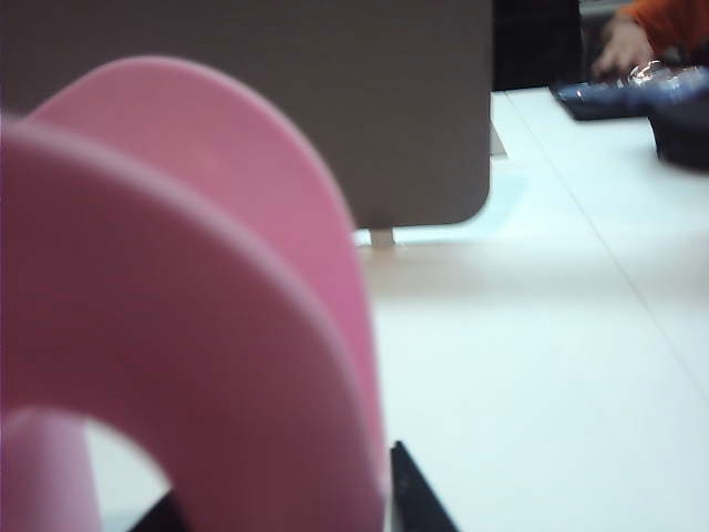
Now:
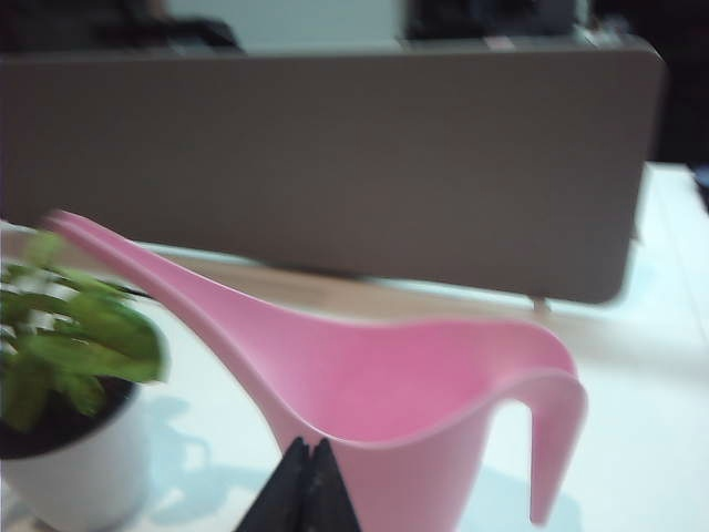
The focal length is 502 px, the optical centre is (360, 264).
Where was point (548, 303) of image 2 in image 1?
[395, 232]
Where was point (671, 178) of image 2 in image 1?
[530, 99]
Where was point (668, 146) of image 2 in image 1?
hidden
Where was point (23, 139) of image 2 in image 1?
out of view
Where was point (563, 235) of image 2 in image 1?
[393, 116]
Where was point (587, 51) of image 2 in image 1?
out of view
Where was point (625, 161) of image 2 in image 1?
out of view
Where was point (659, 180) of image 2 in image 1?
[518, 101]
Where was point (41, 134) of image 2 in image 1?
out of view
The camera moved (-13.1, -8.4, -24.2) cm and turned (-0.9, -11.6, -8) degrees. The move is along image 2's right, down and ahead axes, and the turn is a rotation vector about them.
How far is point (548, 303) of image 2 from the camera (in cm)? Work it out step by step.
Same point in image 1: (395, 232)
Lens distortion: small
Without the rotation = (395, 232) rotated by (0.9, 11.6, 8) degrees = (505, 235)
Disparity in y = 235 - 303 = -68 px
Pixels from centre = 235 - 264 = -29 px
Depth = (focal length * move down - pixels from centre * move ahead) / disparity = (502 * (-8.4) - (-29) * (-24.2)) / (-68) = (-4216.8 - 701.8) / (-68) = -4918.6 / (-68) = 72.3 cm
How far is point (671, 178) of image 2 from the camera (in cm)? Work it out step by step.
Same point in image 1: (530, 99)
Lens distortion: small
Without the rotation = (530, 99) rotated by (0.9, 11.6, 8) degrees = (680, 108)
Disparity in y = 108 - 178 = -70 px
Pixels from centre = 108 - 264 = -156 px
Depth = (focal length * move down - pixels from centre * move ahead) / disparity = (502 * (-8.4) - (-156) * (-24.2)) / (-70) = (-4216.8 - 3775.2) / (-70) = -7992 / (-70) = 114.2 cm
